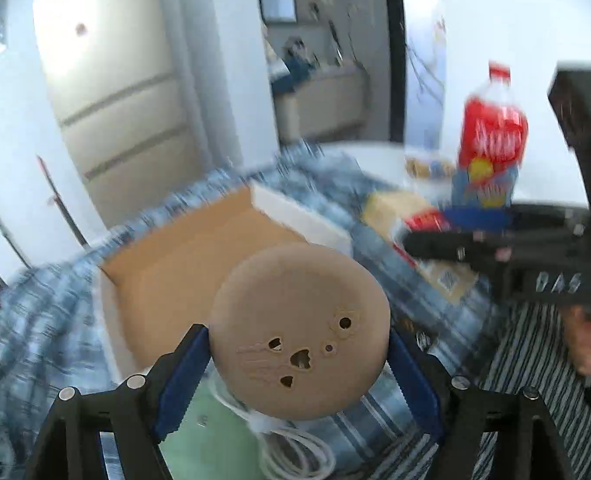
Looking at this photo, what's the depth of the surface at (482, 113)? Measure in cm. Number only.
23.0
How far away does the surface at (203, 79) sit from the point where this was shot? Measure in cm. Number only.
125.4
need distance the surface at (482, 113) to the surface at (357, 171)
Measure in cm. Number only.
18.9
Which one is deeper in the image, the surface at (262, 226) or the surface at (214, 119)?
surface at (214, 119)
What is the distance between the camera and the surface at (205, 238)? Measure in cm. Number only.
34.1
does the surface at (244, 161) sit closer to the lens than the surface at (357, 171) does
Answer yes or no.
No
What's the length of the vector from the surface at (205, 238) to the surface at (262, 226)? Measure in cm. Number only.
7.7
